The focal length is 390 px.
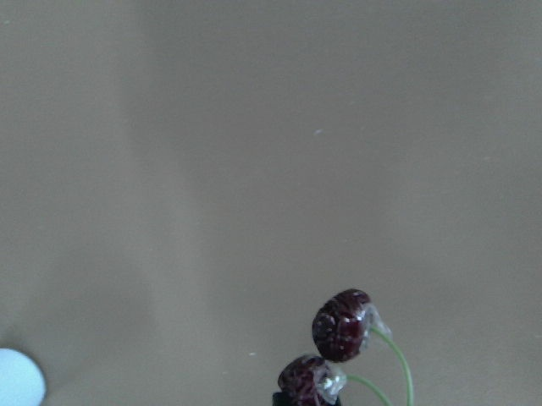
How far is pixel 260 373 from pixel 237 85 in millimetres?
194

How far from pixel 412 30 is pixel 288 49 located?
6.7cm

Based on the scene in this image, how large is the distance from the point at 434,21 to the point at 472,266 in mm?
139

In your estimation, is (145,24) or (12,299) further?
(12,299)

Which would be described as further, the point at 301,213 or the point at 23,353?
the point at 23,353

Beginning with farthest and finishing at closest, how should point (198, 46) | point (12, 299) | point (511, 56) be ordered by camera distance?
point (12, 299) → point (198, 46) → point (511, 56)

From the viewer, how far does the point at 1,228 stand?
284 millimetres

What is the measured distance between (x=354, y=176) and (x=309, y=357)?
108 millimetres

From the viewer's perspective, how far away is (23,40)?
0.807 feet

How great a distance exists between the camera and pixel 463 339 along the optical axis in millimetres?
241

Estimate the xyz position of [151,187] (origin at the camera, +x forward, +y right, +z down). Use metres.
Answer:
(0.254, -0.079, -0.009)

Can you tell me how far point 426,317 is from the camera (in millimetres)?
242

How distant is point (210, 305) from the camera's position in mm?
268

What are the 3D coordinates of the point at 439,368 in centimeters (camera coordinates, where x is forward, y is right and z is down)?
(24.8, 10.7, 10.6)

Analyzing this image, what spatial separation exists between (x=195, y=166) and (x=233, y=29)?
0.083 m

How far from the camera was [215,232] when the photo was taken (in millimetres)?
254

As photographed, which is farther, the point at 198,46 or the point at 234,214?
the point at 234,214

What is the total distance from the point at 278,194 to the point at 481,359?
162 mm

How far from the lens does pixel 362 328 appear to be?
0.557 ft

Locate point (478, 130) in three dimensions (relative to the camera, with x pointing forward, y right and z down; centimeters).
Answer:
(21.2, 11.2, -3.9)

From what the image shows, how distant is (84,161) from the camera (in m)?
0.259

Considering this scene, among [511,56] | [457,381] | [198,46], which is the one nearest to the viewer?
[511,56]

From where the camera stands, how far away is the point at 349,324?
16.8cm
